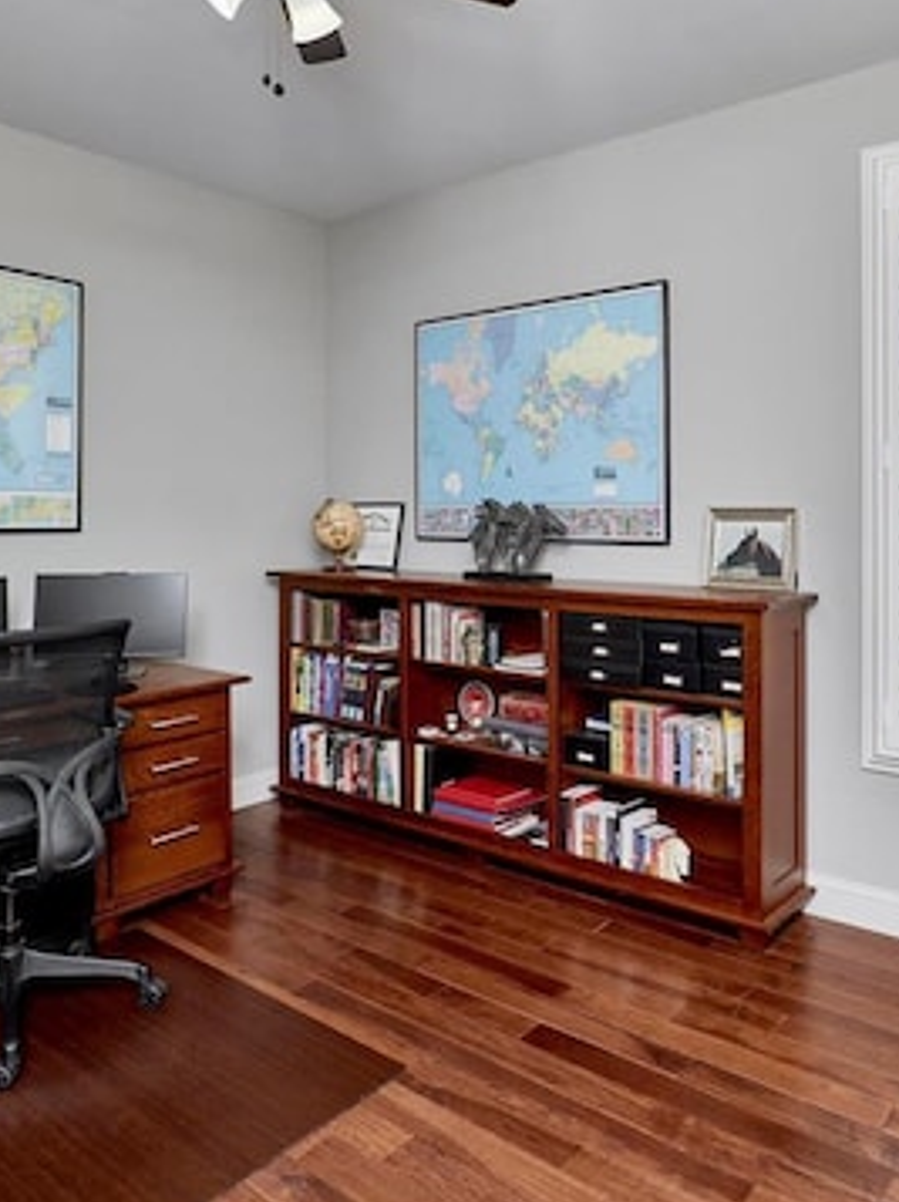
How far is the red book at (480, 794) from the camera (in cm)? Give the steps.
Edges: (440, 785), (536, 802)
Actual span ≈ 37.3 cm
Apparent span = sqrt((536 - 440)^2 + (802 - 785)^2) = 97 px
Focal length ≈ 900 px
Distance from the camera = focal length * actual span / apparent span = 900 * 37.3 / 97 = 346.1 cm
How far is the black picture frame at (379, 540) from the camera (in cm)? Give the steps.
Edges: (379, 501), (379, 571)
Actual span ≈ 32.7 cm
Apparent span = 571 - 501 = 70 px
Distance from the camera = focal length * actual span / apparent span = 900 * 32.7 / 70 = 420.4 cm
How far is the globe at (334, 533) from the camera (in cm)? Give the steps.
Edges: (335, 498), (335, 568)
Actual span ≈ 31.6 cm
Apparent span = 568 - 498 = 70 px
Distance from the camera = focal length * actual span / apparent span = 900 * 31.6 / 70 = 406.3 cm
